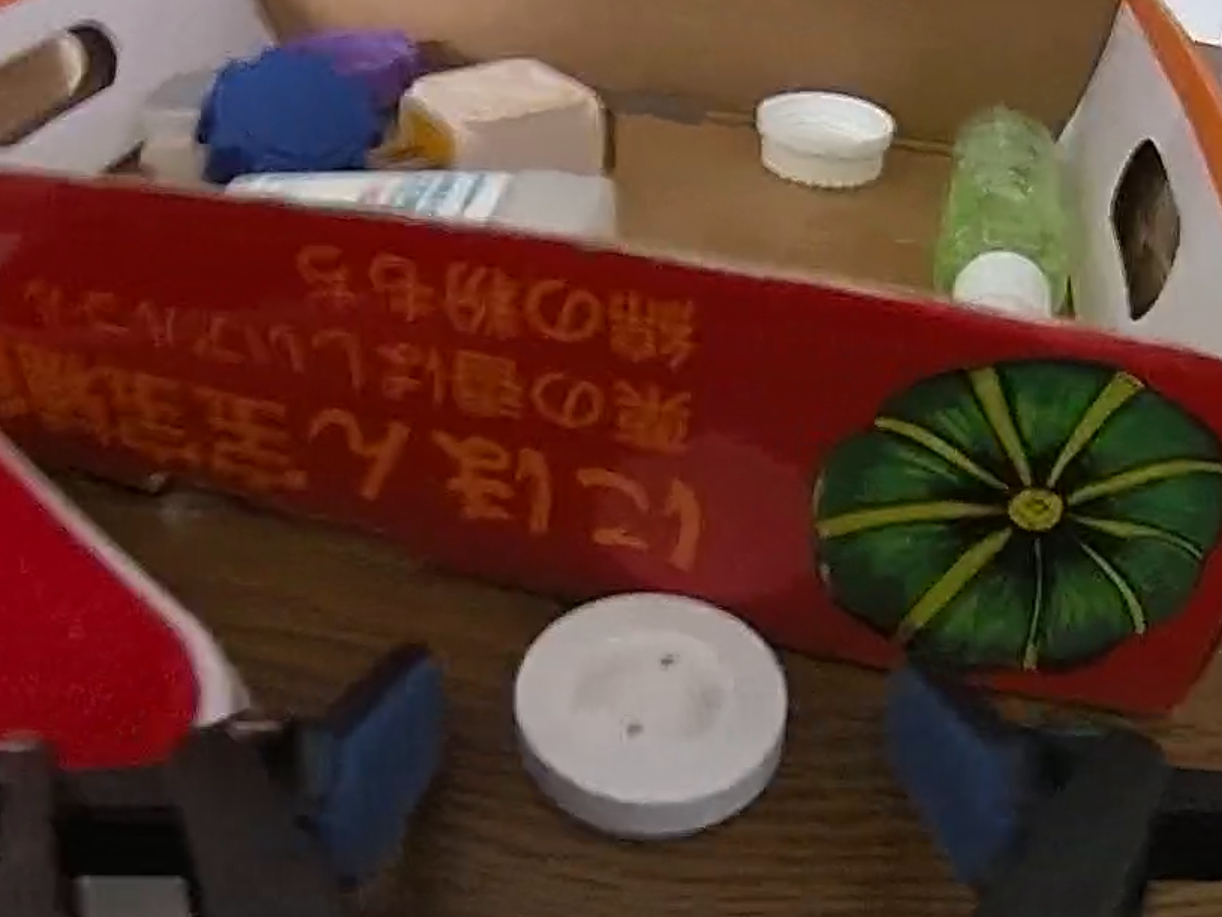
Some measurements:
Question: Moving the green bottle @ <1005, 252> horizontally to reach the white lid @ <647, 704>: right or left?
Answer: Left.

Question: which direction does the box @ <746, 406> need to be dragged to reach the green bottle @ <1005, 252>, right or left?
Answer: Right.

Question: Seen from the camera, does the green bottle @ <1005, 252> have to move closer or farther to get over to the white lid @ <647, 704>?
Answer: Closer.

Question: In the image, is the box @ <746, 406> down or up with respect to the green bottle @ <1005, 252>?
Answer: Down.

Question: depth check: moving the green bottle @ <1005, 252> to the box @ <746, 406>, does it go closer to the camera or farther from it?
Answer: Closer.

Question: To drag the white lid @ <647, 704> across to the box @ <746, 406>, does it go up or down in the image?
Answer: Up.

